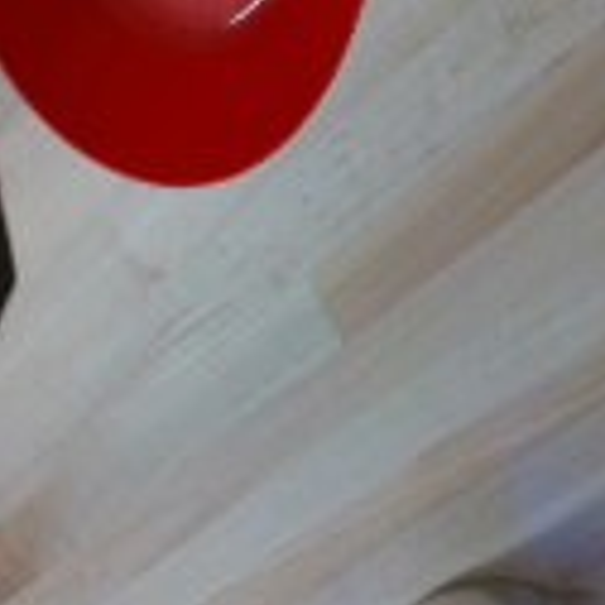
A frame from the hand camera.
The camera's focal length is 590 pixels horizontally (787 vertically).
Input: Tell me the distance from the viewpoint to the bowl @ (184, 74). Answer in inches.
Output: 8.0 inches.
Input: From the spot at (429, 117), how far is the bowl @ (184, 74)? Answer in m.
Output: 0.090 metres.
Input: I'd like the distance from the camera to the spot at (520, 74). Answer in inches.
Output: 8.5 inches.
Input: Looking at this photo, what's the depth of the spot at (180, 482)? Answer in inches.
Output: 11.9 inches.
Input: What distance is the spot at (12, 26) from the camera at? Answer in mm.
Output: 176 millimetres.
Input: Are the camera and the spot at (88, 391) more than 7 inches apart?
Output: Yes.
